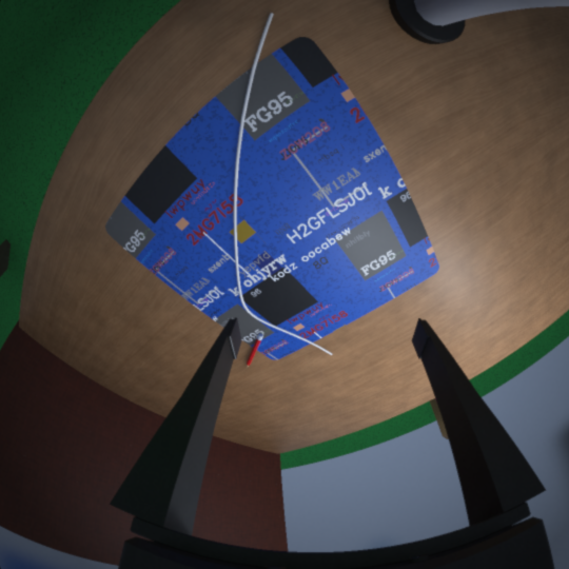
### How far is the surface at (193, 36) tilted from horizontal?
0°.

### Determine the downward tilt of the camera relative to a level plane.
51°.

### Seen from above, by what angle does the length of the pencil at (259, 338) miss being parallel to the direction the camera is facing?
22°.

